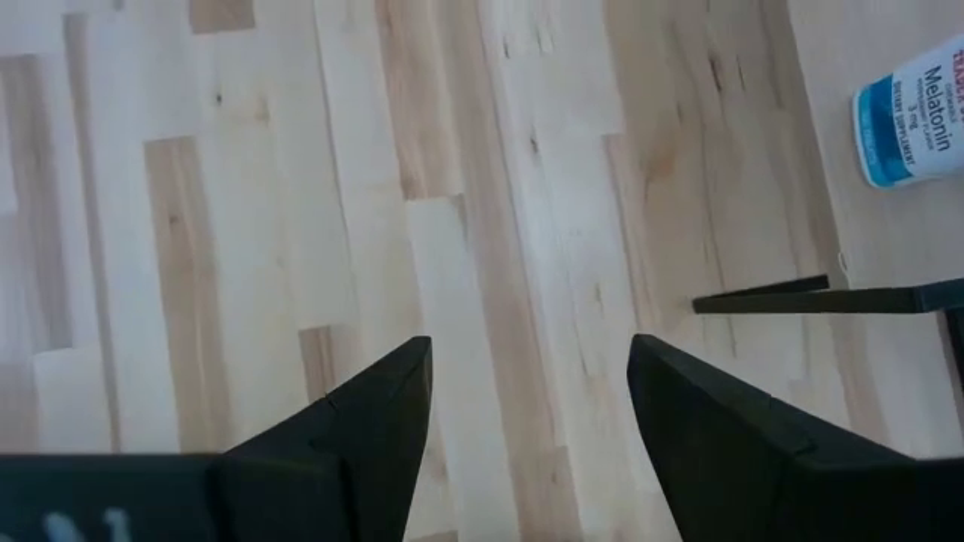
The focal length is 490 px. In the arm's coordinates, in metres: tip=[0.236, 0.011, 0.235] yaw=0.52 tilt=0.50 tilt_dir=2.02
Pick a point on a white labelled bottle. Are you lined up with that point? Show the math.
White labelled bottle: pixel (912, 112)
Spot straight below the gripper: (484, 346)
Gap right in the picture ≈ 0.166 m
Gap up in the picture ≈ 0.096 m
Picture right, in the arm's axes = (cos(yaw), sin(yaw)) = (cos(0.52), sin(0.52)) = (0.868, 0.497)
Picture up, in the arm's axes = (-sin(yaw), cos(yaw)) = (-0.497, 0.868)
Move = gap right × picture right + gap up × picture up = 0.166 × (0.868, 0.497) + 0.096 × (-0.497, 0.868) = (0.096, 0.166) m
New position = tip + move = (0.236, 0.011) + (0.096, 0.166) = (0.332, 0.177) m
Length of the move = √(0.096² + 0.166²) = 0.192 m
Lined up (within 0.02 m)? 0.192 ≥ 0.02, so no
